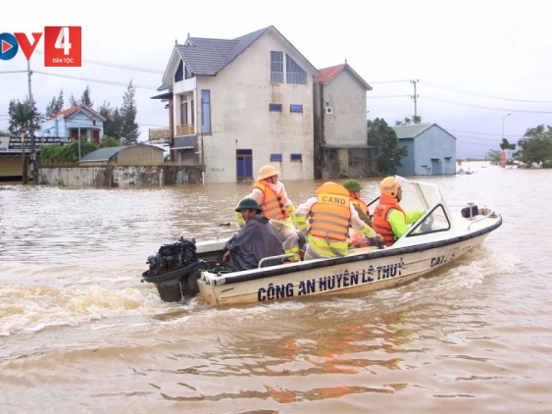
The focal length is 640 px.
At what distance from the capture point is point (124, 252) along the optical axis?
38.6ft

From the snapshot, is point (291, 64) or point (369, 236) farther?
point (291, 64)

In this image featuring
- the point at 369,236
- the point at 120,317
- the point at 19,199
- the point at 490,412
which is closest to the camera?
the point at 490,412

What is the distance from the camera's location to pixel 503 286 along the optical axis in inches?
327

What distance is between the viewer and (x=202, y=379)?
513cm

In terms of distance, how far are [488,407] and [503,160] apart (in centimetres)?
7192

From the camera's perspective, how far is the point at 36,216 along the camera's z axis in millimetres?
19113

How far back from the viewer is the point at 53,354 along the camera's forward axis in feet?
18.7

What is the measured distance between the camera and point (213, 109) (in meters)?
40.1

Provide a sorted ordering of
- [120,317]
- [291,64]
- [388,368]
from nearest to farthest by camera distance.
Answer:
[388,368] < [120,317] < [291,64]

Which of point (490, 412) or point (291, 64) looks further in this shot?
point (291, 64)

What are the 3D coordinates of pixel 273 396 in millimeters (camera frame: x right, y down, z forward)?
(-21, 1403, 4731)

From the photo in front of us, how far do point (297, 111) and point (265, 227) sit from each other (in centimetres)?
3590

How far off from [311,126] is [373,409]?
39.8 meters

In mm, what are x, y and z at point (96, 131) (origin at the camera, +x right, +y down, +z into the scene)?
(-16070, -6734, 58308)

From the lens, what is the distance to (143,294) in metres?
7.78

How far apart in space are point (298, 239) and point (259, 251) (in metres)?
1.04

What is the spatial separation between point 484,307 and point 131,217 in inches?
501

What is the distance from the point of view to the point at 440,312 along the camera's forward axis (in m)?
7.09

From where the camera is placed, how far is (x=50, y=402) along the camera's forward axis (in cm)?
472

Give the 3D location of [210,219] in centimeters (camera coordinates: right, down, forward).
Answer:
(-176, 33, 1729)

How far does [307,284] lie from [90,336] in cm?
258

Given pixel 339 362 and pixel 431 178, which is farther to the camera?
pixel 431 178
